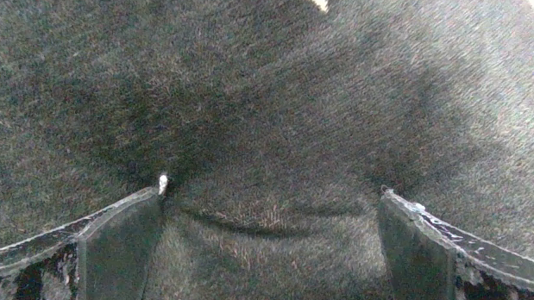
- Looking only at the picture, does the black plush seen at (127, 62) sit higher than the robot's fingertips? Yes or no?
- yes
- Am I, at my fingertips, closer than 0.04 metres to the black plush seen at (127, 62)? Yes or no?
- no
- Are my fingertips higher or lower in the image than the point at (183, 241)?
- higher
